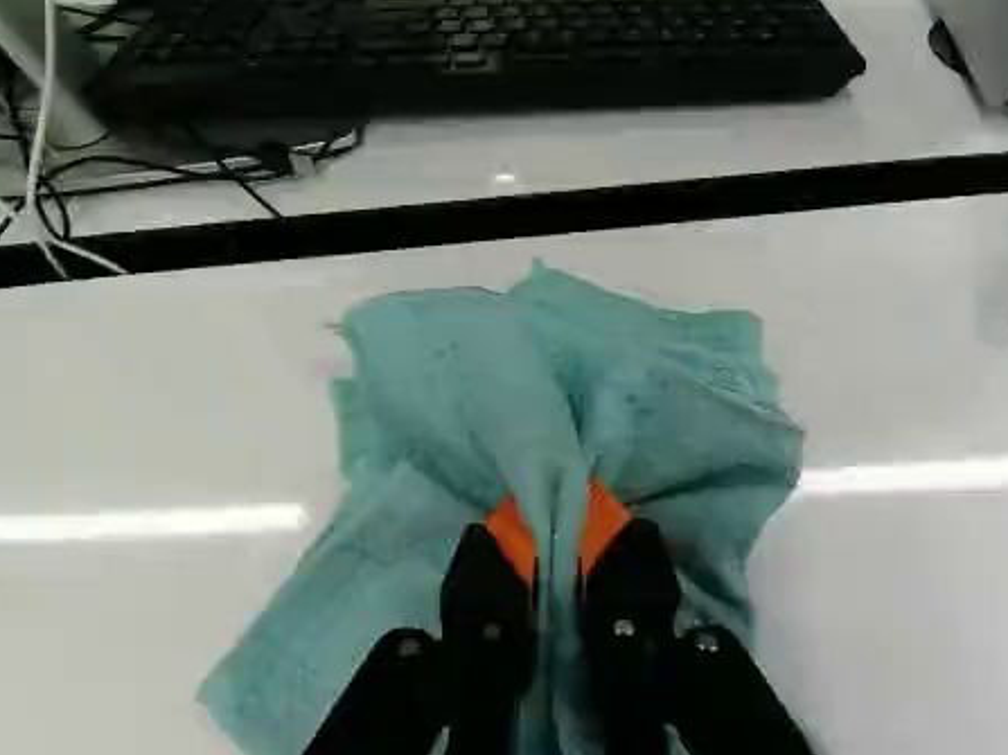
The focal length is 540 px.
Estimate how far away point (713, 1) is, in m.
0.335
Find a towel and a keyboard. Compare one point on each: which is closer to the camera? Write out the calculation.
Towel: pixel (679, 384), depth ≈ 19.6 cm
Keyboard: pixel (490, 50), depth ≈ 30.6 cm
Comparison: 19.6 < 30.6
Closer: towel
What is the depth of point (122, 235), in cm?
29.1
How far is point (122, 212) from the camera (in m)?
0.297
